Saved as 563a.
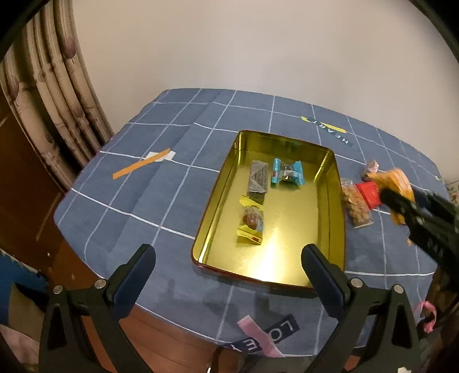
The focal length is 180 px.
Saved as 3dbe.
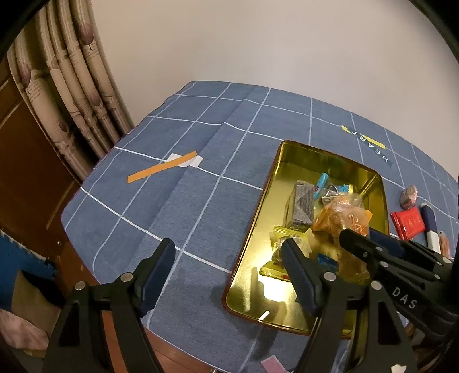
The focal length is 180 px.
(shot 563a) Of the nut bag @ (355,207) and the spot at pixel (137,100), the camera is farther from the spot at pixel (137,100).
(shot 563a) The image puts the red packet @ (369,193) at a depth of 10.0 inches.
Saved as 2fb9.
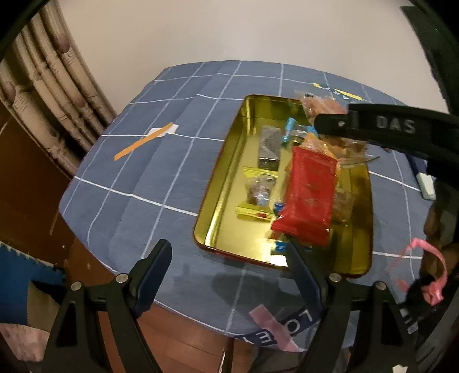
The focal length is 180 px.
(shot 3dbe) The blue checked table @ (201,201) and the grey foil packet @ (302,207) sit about 5.4 inches from each other.
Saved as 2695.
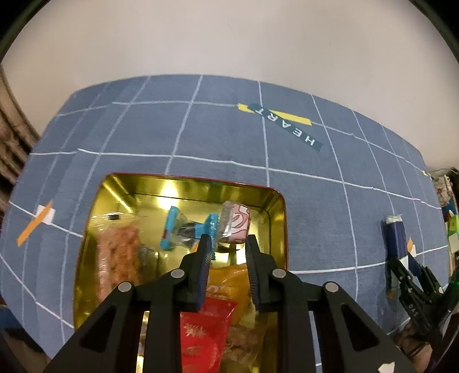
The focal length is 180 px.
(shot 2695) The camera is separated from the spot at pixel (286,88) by 12.9 inches.
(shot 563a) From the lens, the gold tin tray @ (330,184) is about 10.3 inches away.
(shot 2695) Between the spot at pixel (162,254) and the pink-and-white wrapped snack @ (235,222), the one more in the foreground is the pink-and-white wrapped snack @ (235,222).
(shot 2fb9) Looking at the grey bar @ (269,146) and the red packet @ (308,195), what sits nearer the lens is the red packet.
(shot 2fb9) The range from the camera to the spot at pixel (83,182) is 11.0 inches.
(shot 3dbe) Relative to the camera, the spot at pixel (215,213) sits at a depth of 9.4 inches.
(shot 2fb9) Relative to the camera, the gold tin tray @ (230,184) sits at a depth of 9.0 inches.
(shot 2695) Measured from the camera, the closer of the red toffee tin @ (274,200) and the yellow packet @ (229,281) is the yellow packet.
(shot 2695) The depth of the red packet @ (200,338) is 3.9 inches.
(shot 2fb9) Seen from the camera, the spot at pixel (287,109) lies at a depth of 9.8 inches.
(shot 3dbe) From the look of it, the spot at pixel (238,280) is 7.3 inches from the camera.
